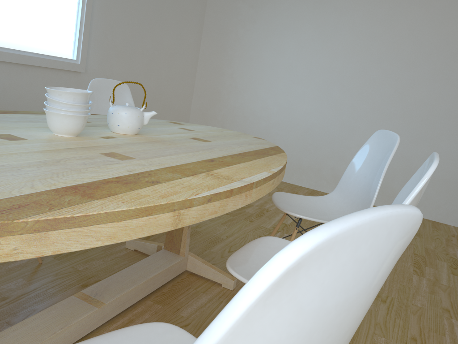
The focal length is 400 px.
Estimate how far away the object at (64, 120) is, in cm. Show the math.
Opposite edges: (43, 109), (89, 116)
Real size ≈ 15.9 cm
Size in pixels = √((89 − 43)² + (116 − 109)²) = 47 px
Depth = focal length × real size ÷ size in pixels = 400 × 15.9 ÷ 47 = 135.3 cm
